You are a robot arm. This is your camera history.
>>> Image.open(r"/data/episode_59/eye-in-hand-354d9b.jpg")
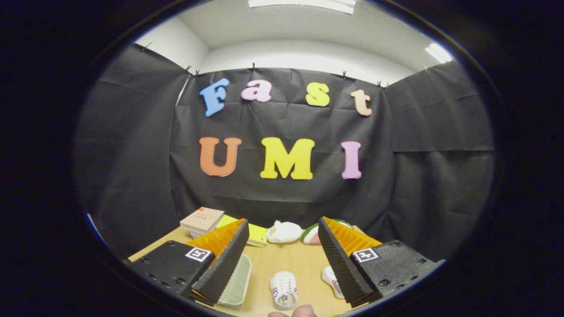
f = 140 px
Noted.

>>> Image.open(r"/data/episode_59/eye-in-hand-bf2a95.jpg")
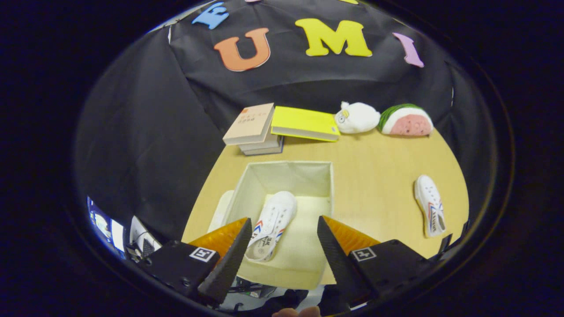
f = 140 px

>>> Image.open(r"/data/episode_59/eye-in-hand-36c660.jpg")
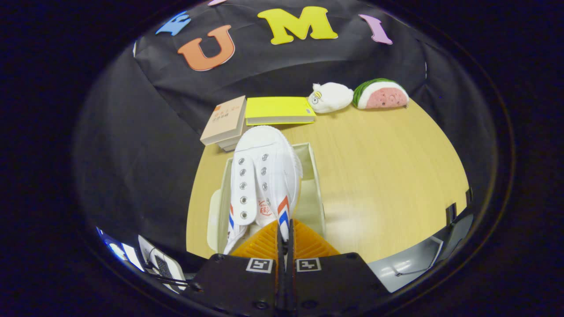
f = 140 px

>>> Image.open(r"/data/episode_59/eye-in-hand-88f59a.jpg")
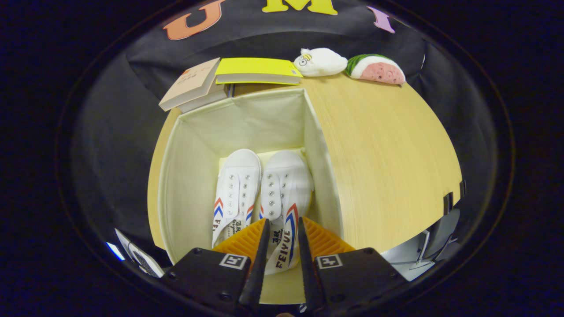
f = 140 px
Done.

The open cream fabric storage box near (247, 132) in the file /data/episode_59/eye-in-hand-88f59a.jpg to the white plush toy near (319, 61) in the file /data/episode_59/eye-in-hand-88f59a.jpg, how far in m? 0.385
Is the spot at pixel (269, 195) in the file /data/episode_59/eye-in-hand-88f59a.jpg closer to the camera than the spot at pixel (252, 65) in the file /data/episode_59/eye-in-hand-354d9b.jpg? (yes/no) Yes
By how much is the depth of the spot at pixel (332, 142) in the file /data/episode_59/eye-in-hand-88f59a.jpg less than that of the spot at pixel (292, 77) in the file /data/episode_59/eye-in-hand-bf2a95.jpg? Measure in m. 0.308
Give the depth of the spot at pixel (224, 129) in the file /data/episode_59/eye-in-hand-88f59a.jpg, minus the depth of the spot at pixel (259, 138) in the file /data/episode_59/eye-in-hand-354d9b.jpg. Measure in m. -0.732
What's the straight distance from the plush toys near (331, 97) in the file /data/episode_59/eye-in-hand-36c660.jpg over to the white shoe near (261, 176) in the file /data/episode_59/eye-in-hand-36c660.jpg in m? 0.499
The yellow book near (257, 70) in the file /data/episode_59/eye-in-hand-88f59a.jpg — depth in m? 0.325
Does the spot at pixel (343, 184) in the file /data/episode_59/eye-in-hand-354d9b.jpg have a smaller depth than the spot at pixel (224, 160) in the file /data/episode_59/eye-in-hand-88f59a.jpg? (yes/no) No
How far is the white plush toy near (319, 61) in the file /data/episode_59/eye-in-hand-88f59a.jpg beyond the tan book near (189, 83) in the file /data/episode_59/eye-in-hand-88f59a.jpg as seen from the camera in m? 0.060
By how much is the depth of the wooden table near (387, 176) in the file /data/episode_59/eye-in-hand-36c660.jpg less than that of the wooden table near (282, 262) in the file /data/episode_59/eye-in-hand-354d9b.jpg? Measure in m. 0.126
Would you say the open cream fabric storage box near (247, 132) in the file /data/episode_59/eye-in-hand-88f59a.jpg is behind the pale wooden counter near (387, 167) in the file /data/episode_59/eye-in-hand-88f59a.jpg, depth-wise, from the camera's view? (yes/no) No
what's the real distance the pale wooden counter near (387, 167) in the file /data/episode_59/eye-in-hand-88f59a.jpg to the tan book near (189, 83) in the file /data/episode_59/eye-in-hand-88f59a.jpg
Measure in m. 0.600
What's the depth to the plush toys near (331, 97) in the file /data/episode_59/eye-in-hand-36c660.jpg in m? 0.483
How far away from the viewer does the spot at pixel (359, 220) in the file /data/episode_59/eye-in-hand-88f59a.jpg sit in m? 0.229
